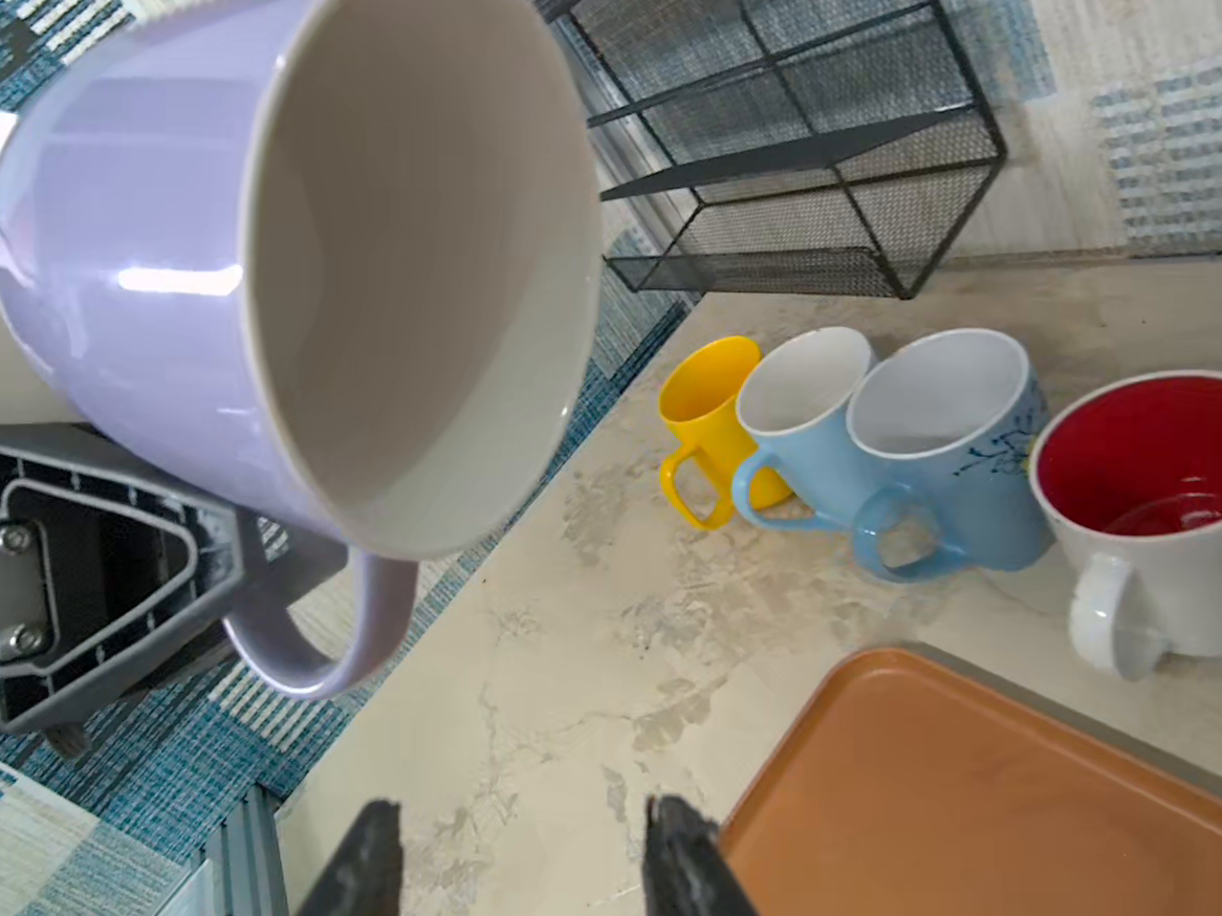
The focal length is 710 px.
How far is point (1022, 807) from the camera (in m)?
0.301
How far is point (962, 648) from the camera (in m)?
0.364
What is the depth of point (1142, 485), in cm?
32.2
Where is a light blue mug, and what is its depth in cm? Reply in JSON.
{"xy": [944, 415], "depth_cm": 38.9}
